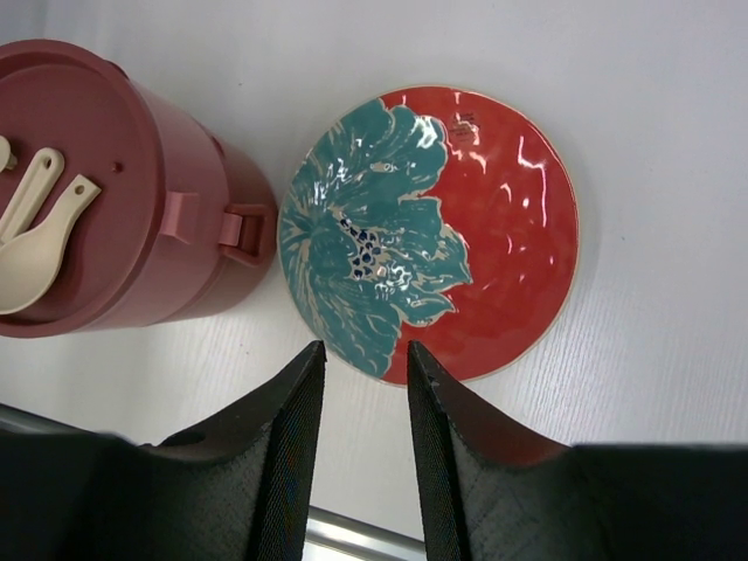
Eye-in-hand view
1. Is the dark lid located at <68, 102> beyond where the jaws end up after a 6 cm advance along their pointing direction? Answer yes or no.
Yes.
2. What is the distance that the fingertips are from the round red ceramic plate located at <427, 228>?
20 cm.
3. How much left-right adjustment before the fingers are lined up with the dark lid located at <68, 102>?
15 cm left.
